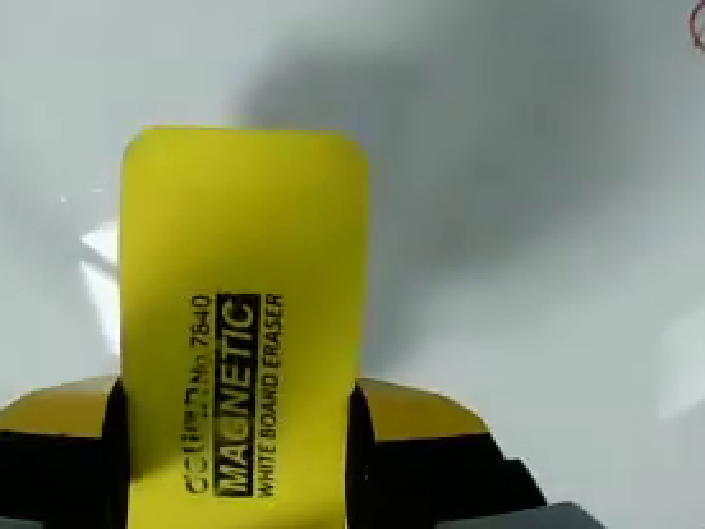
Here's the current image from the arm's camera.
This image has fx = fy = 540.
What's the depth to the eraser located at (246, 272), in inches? 3.7
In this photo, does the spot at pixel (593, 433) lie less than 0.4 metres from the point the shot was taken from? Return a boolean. true
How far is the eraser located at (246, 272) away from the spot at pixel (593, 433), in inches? 7.0
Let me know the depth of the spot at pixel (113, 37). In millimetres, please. 150
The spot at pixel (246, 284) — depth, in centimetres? 9.3
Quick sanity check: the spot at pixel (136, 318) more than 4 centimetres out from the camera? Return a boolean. true
